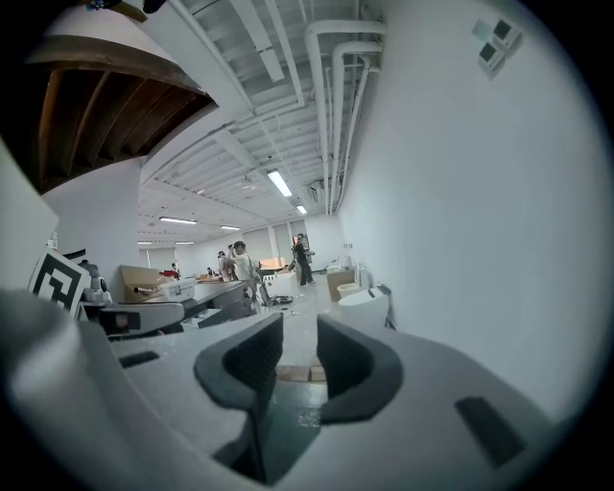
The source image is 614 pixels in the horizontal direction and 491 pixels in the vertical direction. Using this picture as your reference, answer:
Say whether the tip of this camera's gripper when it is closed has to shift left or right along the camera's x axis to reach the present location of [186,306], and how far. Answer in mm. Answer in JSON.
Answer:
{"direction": "left", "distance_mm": 442}

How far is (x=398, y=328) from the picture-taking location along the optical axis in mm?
1361

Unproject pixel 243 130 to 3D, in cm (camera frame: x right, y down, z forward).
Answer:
(-70.8, -145.4, 150.3)

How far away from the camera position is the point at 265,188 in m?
3.371

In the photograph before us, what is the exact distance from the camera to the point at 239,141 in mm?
1676

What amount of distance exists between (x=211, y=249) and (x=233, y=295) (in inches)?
186.42

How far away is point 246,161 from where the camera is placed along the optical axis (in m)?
1.928

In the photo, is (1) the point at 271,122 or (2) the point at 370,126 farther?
(1) the point at 271,122

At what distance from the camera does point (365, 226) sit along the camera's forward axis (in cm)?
232.3

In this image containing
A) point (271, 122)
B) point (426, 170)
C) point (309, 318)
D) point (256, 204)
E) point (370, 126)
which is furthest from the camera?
point (256, 204)

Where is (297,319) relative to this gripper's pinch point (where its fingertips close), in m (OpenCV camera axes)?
(-0.010, 1.267, 2.277)

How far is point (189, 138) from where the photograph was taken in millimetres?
1125

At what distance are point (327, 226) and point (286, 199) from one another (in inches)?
64.24

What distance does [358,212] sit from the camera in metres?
2.571

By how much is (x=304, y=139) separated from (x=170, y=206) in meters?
3.360

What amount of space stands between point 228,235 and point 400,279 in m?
4.876

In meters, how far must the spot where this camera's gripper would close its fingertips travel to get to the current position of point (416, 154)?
1.202

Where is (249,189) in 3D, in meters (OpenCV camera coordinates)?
(-1.175, -1.335, 3.270)

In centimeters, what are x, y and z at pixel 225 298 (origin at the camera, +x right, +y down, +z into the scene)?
(-35.5, 26.3, 64.2)

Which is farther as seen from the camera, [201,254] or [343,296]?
[201,254]

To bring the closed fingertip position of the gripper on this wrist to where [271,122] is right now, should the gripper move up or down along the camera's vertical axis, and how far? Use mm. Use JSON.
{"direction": "up", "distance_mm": 1564}

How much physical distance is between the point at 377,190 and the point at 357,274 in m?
1.605

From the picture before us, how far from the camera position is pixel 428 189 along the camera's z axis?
2.353 ft

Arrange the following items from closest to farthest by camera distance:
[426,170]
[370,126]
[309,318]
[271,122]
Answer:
1. [426,170]
2. [370,126]
3. [271,122]
4. [309,318]

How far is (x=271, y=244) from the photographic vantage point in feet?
15.601

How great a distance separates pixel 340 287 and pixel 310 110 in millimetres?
2863
